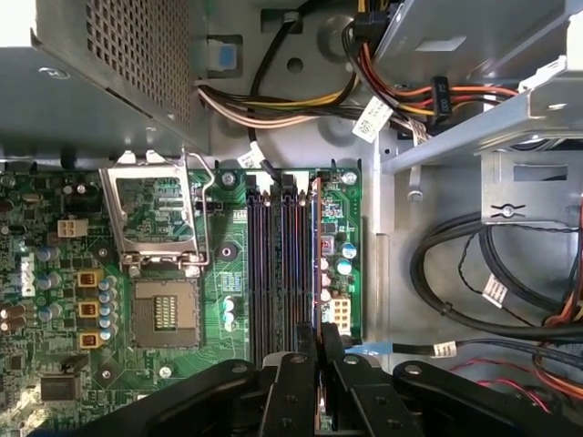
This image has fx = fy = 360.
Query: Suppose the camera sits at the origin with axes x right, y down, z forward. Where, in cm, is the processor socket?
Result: -7.8, 5.6, 21.7
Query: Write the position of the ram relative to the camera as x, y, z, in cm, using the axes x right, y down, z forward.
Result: 1.3, 2.4, 20.9
